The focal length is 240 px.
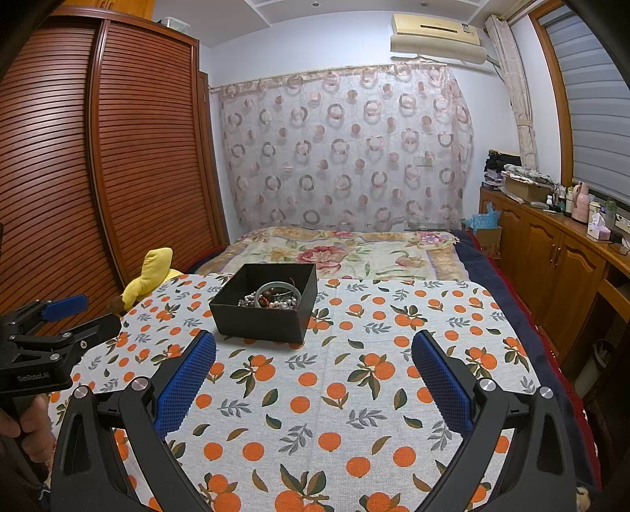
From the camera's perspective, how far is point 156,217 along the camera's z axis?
93.0 cm

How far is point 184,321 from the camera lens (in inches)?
14.38

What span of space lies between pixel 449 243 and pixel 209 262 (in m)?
1.308

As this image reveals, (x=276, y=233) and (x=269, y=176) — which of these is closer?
(x=276, y=233)

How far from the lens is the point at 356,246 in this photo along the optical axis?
1.318 metres

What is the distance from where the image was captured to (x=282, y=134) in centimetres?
195.7

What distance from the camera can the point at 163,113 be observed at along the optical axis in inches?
33.35

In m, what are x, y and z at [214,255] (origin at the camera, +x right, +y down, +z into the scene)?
(-0.566, -0.057, 1.305)

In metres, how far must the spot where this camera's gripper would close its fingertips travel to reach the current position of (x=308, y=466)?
0.142

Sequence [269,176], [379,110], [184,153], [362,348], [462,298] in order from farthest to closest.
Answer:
[269,176]
[379,110]
[184,153]
[462,298]
[362,348]

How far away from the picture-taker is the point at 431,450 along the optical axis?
152mm

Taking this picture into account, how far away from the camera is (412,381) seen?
0.231 metres

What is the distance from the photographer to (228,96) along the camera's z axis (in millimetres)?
1844

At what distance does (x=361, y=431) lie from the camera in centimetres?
18.7

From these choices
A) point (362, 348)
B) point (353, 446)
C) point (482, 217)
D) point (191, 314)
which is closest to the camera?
point (353, 446)

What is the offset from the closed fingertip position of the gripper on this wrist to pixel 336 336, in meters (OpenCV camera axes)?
(0.030, 0.058, 0.186)

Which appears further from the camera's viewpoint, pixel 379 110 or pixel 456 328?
pixel 379 110

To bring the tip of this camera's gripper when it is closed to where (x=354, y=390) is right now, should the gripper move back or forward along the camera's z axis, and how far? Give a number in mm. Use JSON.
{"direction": "forward", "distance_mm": 104}

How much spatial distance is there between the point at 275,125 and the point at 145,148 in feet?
4.650

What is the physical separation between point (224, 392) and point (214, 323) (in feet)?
0.466

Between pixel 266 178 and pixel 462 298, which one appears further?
pixel 266 178

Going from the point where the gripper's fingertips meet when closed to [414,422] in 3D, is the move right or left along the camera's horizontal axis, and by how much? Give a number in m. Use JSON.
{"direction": "right", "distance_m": 0.096}

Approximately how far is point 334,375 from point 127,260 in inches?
37.12

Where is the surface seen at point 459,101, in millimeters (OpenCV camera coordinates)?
(1270, -1433, 1462)

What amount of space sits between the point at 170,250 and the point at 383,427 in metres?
0.755

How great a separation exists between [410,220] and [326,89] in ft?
4.633

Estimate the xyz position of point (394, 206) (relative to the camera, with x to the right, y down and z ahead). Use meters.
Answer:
(0.724, -0.535, 2.051)
